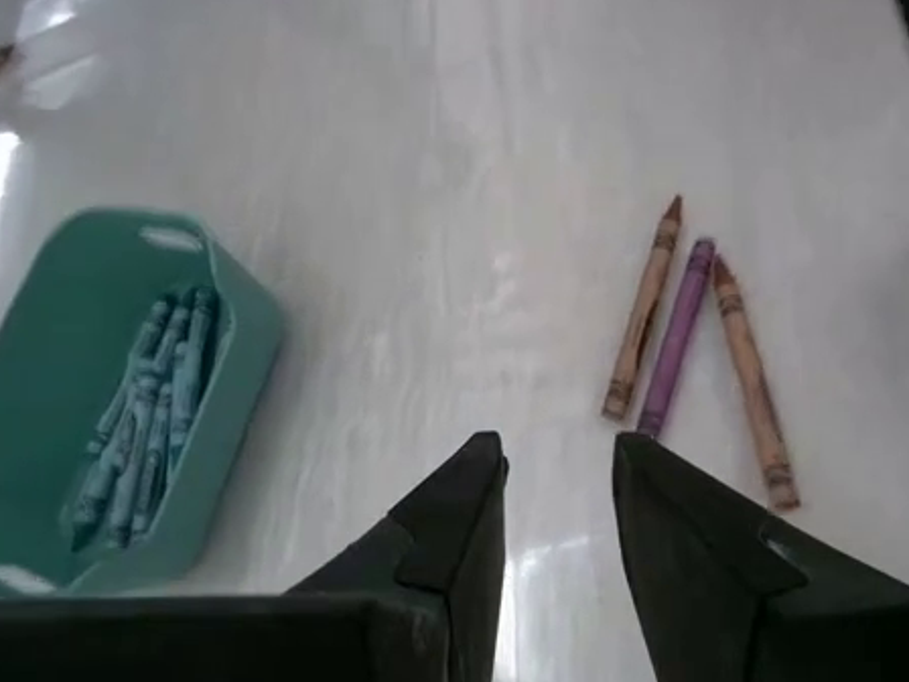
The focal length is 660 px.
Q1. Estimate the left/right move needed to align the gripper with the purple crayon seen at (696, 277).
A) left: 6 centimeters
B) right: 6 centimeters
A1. B

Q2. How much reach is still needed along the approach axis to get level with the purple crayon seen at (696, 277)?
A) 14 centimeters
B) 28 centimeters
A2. A

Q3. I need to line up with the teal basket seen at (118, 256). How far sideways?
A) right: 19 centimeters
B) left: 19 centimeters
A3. B

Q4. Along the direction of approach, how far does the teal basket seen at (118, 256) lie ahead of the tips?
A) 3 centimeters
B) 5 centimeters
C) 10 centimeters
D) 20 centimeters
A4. D

